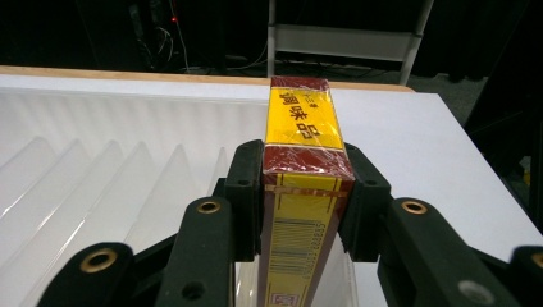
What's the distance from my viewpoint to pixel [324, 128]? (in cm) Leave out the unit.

9.4

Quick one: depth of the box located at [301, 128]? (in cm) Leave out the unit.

9.3

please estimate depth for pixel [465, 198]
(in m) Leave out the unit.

0.225

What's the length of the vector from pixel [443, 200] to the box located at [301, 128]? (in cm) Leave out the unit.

19.0

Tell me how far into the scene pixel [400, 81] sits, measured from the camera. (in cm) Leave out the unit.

146.8

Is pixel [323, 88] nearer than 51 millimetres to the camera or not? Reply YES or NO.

NO.

